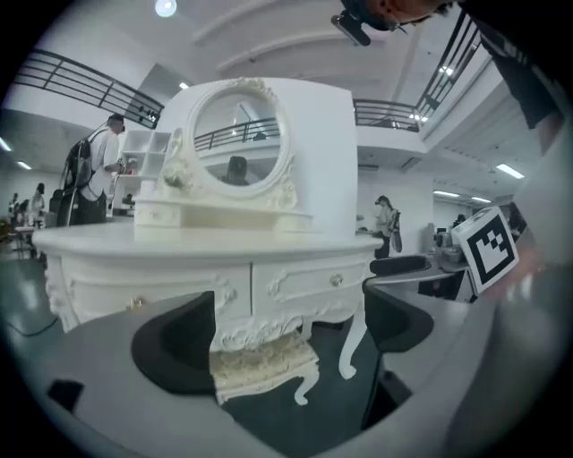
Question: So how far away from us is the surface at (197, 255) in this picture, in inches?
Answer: ~7.7in

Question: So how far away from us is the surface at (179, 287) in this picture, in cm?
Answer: ~18.6cm

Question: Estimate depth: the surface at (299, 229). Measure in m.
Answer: ~0.659m

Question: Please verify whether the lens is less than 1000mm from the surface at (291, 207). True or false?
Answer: true

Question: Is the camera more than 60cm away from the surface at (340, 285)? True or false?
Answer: false

